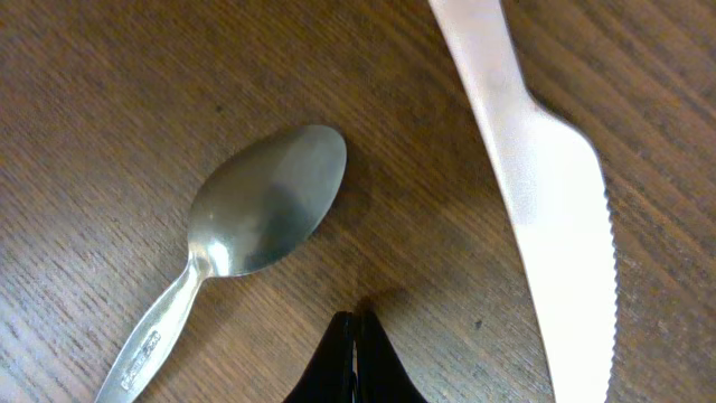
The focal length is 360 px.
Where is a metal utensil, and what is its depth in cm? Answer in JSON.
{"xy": [543, 156], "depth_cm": 8.6}
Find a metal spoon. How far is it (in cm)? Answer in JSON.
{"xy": [264, 197], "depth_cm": 8.3}
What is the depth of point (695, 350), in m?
0.088
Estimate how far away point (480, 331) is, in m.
0.094
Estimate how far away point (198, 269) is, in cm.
8.6
